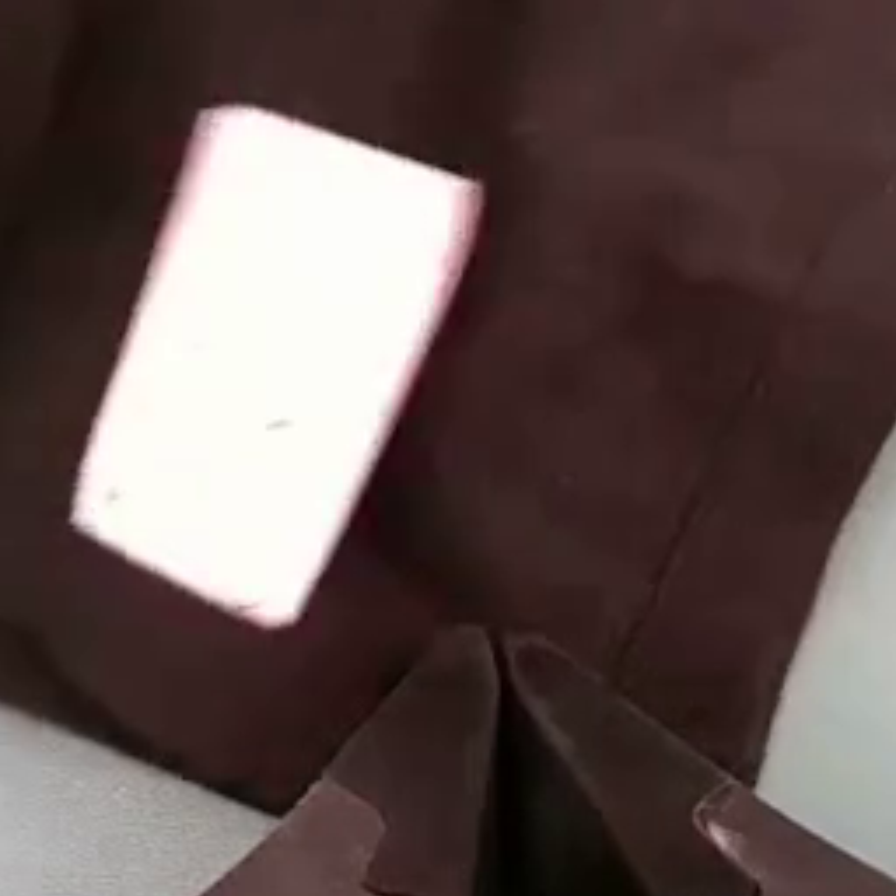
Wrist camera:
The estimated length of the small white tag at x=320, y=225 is 2.2 in.
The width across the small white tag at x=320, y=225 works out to 1.3 in.
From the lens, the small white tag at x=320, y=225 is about 5.3 in away.
